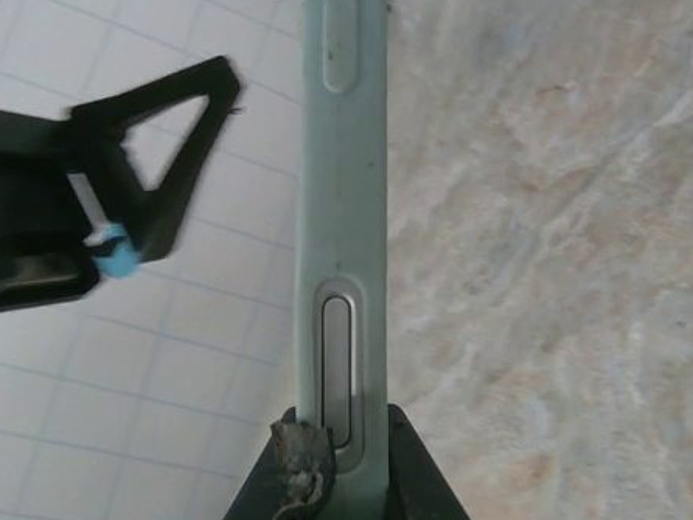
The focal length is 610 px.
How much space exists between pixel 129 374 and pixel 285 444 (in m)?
0.644

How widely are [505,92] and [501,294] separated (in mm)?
152

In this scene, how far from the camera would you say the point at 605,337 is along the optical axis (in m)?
0.286

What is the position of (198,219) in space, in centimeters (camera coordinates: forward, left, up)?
(68.8, 16.9, 4.7)

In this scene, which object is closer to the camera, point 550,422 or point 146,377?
point 550,422

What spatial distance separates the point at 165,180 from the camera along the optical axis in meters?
0.212

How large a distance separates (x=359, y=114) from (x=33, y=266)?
0.541 ft

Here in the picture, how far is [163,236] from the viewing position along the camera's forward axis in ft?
0.716

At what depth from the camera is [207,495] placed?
0.706m

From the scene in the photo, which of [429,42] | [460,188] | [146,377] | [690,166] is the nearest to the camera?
[690,166]

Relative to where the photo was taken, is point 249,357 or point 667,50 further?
point 249,357

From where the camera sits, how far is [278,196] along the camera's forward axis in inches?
28.50

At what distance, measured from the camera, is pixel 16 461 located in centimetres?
62.5

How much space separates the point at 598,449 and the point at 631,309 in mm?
63

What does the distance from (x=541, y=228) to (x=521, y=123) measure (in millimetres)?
86

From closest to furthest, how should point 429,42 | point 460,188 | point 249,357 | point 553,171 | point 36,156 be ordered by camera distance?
1. point 36,156
2. point 553,171
3. point 460,188
4. point 429,42
5. point 249,357

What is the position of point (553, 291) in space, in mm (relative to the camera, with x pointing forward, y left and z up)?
(324, -109, -16)

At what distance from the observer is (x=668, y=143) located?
0.284 m

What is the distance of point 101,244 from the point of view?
22.6 cm

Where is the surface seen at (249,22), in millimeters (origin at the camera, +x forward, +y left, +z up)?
(703, 116, 283)

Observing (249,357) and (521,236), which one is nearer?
(521,236)

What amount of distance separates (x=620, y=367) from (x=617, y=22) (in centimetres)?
19.7

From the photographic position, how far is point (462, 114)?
47.0cm
